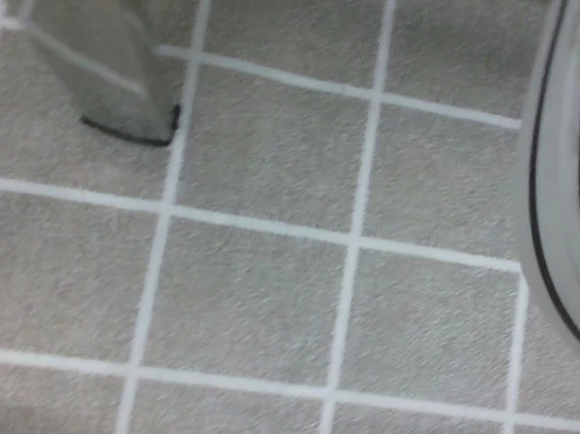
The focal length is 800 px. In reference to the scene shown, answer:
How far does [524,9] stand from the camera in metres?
0.223

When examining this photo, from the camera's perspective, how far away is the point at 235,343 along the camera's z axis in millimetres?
199

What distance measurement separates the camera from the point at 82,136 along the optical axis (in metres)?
0.204

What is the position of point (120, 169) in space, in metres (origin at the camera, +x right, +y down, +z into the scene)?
(-0.041, -0.012, 0.204)

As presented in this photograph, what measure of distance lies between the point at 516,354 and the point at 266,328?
0.066 metres

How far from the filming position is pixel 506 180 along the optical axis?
0.700 feet

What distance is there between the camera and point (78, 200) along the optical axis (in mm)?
202

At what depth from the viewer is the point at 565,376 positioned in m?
0.205

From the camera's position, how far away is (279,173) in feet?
0.681

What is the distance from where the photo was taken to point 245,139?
0.208 meters

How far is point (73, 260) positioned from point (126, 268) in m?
0.012

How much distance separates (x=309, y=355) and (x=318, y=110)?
0.210 feet

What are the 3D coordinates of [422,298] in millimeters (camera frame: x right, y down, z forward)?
(34, 21, 205)

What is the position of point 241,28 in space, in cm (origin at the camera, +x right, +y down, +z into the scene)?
(-1.2, -4.9, 21.3)

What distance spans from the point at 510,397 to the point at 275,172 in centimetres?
8.5

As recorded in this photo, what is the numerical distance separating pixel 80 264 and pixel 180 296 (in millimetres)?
24

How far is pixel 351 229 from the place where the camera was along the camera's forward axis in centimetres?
20.7

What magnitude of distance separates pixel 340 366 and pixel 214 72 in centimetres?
8.2
